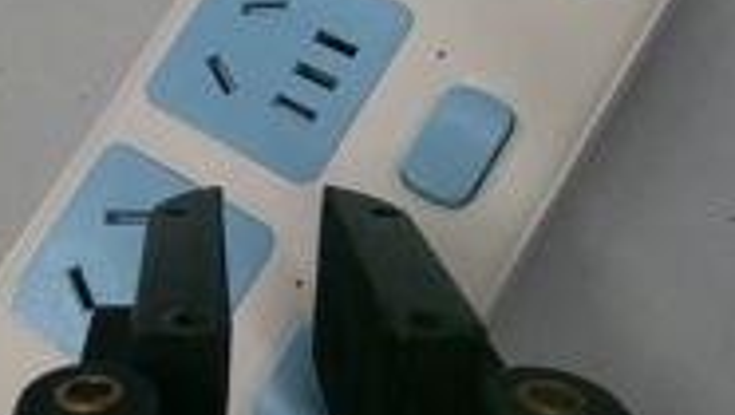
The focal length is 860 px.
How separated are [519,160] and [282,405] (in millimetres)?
50

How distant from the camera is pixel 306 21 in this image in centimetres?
14.2

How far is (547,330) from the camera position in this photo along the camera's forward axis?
15.6cm

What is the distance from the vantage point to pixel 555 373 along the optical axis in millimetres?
75

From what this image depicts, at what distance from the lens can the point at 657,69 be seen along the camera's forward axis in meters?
0.17

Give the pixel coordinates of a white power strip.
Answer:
(377, 92)

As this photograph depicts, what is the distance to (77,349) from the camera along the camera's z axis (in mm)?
130

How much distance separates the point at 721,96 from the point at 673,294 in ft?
0.12

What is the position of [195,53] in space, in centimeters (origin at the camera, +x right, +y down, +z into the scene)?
(-2.9, -2.6, 14.3)

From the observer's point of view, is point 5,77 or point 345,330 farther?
point 5,77

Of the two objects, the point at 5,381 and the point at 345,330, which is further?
the point at 5,381

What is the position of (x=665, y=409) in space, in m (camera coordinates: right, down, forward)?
(0.046, 0.032, 0.151)

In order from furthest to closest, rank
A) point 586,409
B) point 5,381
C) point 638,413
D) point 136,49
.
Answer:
1. point 136,49
2. point 638,413
3. point 5,381
4. point 586,409

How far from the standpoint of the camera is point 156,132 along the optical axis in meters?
0.14

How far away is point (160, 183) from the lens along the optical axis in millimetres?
137

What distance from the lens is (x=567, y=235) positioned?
16.0 cm

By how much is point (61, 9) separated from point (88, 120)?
28 mm

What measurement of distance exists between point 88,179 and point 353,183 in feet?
0.14
